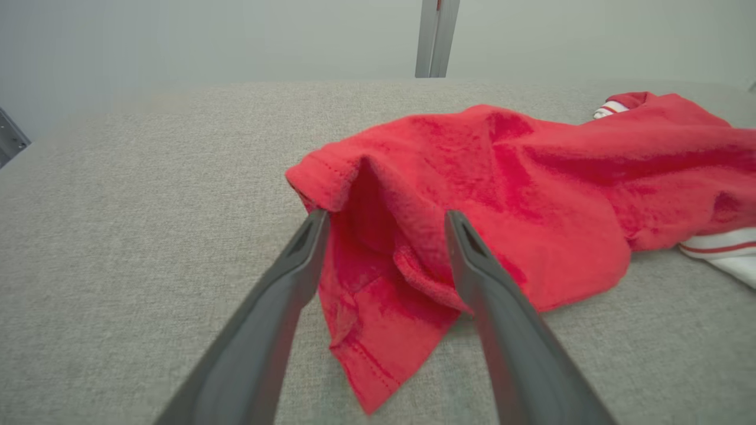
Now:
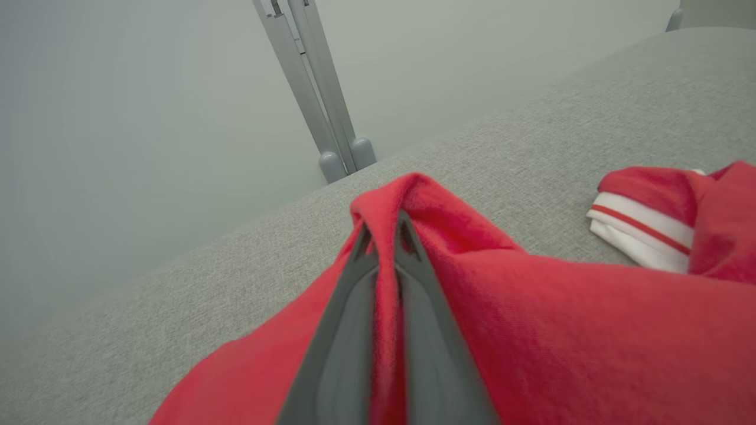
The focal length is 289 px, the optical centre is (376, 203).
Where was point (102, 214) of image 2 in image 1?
[249, 59]
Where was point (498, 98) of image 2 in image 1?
[564, 95]
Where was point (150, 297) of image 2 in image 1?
[336, 82]
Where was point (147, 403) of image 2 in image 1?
[350, 109]
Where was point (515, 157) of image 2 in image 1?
[567, 89]
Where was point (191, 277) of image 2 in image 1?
[360, 81]
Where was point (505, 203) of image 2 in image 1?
[553, 100]
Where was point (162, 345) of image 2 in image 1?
[352, 96]
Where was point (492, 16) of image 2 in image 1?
[586, 23]
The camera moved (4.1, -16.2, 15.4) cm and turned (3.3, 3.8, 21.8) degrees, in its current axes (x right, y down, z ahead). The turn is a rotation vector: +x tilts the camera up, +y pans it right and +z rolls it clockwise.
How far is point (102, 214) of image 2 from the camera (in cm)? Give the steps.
In image 1: (249, 59)
Lens distortion: too large to triangulate
Depth by eye: about 44.5 cm
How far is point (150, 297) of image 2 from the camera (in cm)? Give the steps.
In image 1: (336, 82)
Lens distortion: small
Without the rotation = (336, 82) rotated by (-3.3, -3.8, -21.8) degrees = (279, 126)
Shift in y = 126 - 297 = -171 px
Pixels from centre = 126 - 203 = -77 px
Depth = (focal length * move down - pixels from centre * move ahead) / shift = (289 * (-16.2) - (-77) * 15.4) / (-171) = (-4681.8 - (-1185.8)) / (-171) = -3496 / (-171) = 20.4 cm
